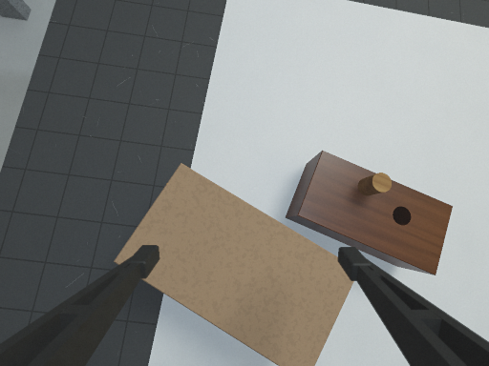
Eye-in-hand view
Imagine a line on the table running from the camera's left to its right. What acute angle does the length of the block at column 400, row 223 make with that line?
approx. 23 degrees
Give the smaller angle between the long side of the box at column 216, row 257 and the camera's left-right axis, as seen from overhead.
approx. 31 degrees
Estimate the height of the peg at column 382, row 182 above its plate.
approx. 19 mm
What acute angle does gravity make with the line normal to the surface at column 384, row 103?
approx. 0 degrees
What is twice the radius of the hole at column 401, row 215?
approx. 14 mm
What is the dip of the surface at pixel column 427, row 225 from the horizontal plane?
approx. 0 degrees
